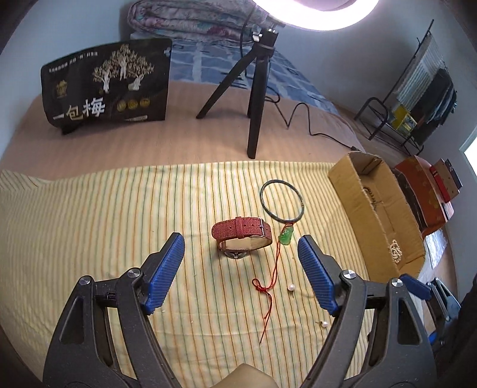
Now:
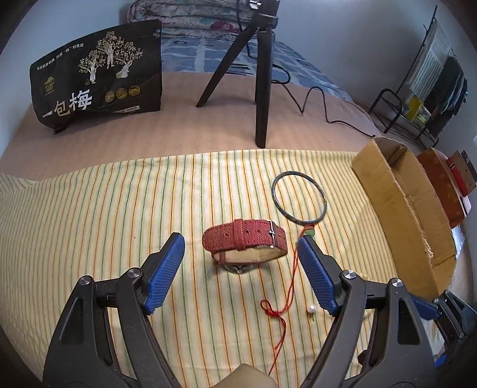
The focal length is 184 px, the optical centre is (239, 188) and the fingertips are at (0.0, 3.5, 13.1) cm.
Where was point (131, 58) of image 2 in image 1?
[143, 72]
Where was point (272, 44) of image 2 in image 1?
[268, 70]
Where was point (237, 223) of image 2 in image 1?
[238, 219]
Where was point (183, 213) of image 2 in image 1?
[191, 212]
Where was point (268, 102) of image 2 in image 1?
[260, 119]
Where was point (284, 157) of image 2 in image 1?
[271, 167]
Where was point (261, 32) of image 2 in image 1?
[259, 62]
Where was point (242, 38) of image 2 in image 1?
[242, 63]
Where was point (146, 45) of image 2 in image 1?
[157, 61]
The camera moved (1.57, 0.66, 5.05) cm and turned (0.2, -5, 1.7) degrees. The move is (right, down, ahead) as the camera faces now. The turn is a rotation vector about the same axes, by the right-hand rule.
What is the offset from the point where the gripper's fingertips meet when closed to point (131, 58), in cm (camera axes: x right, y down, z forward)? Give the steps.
In image 1: (143, 72)
Lens distortion: too large to triangulate
Depth: about 17.0 cm
Right of the camera: about -14.5 cm
Down from the camera: about -17.5 cm
From the fingertips = (right, down, depth) - fingertips = (-14.5, -17.5, 17.0) - (0.0, 3.5, 13.1) = (-14.5, -21.0, 3.9) cm
Between the fingers? no
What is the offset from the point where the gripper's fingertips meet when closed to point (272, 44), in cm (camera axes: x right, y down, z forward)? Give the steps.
In image 1: (268, 70)
Lens distortion: too large to triangulate
Depth: about 17.0 cm
Right of the camera: about 4.0 cm
Down from the camera: about -17.4 cm
From the fingertips = (right, down, depth) - fingertips = (4.0, -17.4, 17.0) - (0.0, 3.5, 13.1) = (4.0, -20.9, 3.9) cm
Between the fingers? no
